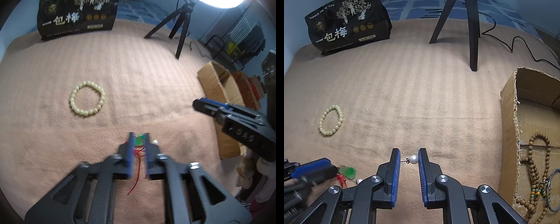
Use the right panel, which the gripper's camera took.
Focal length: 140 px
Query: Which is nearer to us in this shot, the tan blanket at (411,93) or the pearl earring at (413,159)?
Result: Closer: the pearl earring
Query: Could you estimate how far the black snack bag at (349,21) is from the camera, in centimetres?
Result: Close to 25.7 centimetres.
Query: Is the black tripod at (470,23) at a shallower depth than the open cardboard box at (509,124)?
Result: nope
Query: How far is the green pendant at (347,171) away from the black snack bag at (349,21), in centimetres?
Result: I get 33.8 centimetres.
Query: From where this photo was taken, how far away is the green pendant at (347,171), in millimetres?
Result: The depth is 163 millimetres.
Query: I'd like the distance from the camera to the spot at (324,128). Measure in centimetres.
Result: Around 20.2 centimetres.
